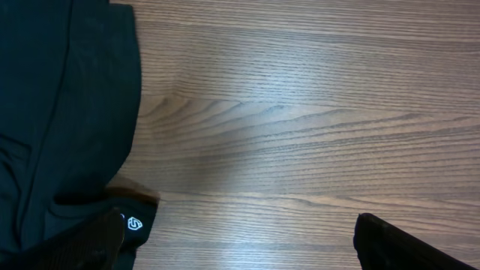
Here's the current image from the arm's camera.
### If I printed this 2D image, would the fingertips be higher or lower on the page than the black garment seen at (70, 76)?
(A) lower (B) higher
A

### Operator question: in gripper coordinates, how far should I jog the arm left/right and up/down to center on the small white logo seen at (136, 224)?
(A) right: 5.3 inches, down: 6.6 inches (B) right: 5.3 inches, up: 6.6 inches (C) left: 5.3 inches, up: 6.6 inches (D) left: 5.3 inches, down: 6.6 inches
D

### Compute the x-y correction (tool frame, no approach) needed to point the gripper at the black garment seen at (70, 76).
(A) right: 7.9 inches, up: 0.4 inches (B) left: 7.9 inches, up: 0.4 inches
B

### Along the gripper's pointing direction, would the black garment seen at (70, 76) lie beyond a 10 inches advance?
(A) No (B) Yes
A

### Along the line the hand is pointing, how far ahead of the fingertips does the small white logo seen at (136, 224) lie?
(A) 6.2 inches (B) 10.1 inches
A

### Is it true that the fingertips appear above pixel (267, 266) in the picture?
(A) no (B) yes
B

